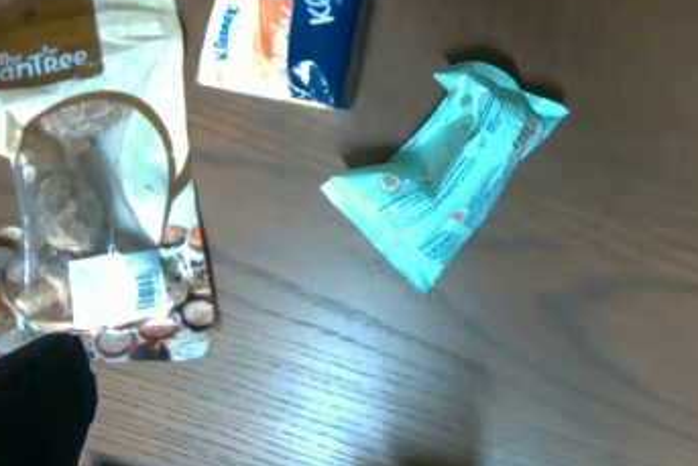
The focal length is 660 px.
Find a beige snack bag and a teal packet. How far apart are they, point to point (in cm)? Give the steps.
Beige snack bag: pixel (47, 84), depth ≈ 35.4 cm
Teal packet: pixel (420, 200), depth ≈ 34.0 cm
Offset in the image plane ≈ 20.9 cm
Depth offset = 35.4 - 34.0 = 1.4 cm
Straight-line distance = √(offset in the image plane² + depth offset²) = √(20.9² + 1.4²) = 20.9 cm
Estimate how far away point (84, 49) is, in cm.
36.5
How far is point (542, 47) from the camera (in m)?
0.385
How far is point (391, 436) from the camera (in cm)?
38.6
